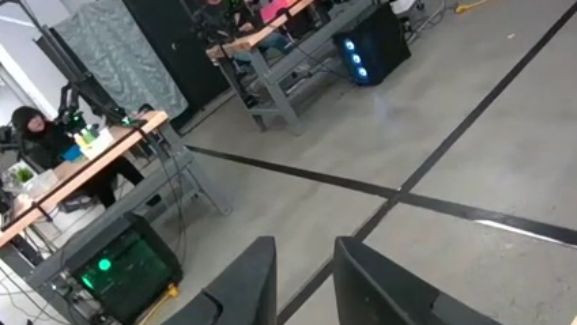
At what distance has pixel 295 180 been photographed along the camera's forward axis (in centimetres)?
314.6

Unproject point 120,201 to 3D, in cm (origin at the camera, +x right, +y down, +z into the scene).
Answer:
(-108.3, 25.5, 278.1)

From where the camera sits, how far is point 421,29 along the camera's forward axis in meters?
4.324

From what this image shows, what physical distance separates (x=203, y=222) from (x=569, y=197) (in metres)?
2.388

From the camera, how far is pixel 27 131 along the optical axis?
2903mm

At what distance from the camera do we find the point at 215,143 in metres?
4.733

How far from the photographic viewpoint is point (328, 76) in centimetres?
461.4

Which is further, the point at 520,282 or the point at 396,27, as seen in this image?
the point at 396,27

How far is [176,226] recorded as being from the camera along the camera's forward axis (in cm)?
350.2

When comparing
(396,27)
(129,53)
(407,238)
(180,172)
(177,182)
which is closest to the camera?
(407,238)

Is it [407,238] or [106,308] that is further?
[106,308]

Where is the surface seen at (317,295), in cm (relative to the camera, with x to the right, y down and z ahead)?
(13.6, 62.9, 205.7)

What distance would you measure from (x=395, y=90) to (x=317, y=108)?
798mm

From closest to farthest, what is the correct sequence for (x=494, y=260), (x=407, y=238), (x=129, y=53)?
(x=494, y=260) → (x=407, y=238) → (x=129, y=53)

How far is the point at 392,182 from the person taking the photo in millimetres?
2523

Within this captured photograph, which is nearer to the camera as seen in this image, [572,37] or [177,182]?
[572,37]

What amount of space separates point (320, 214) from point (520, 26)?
6.832ft

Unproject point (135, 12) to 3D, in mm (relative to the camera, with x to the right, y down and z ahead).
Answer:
(-1789, -1741, 5125)

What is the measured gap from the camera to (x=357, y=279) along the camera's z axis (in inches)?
3.32

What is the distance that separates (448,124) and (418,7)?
8.376ft

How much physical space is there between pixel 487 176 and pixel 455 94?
99.5 centimetres

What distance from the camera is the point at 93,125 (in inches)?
118.39

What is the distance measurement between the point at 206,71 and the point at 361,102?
8.801 feet
